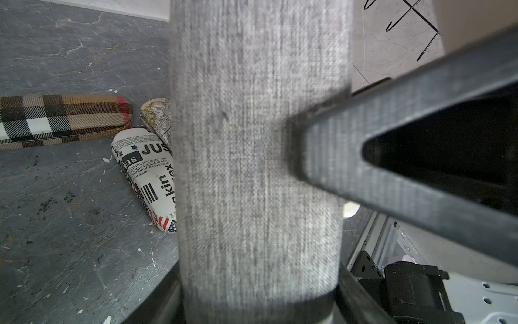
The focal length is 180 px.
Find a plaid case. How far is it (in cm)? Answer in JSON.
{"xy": [47, 119], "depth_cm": 21.7}
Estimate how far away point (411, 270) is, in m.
0.28
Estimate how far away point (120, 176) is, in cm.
25.9
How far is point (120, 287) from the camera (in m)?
0.21
